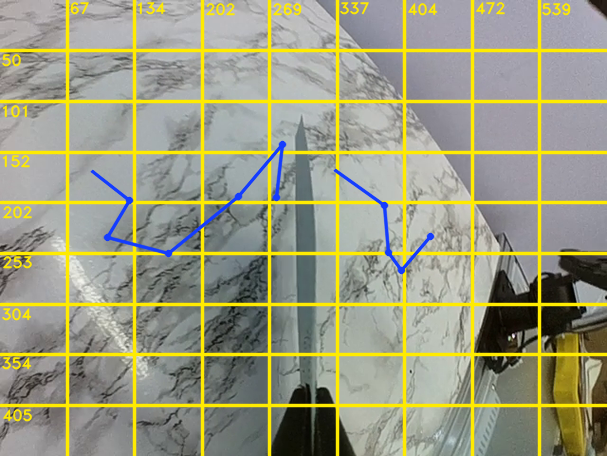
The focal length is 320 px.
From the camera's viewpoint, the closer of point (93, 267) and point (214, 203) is point (93, 267).
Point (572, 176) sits 46 centimeters from the camera.
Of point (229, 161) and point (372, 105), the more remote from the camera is point (372, 105).
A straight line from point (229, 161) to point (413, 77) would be 44 centimeters long.
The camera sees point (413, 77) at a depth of 53 centimeters.
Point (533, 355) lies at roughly 52 centimeters from the camera.
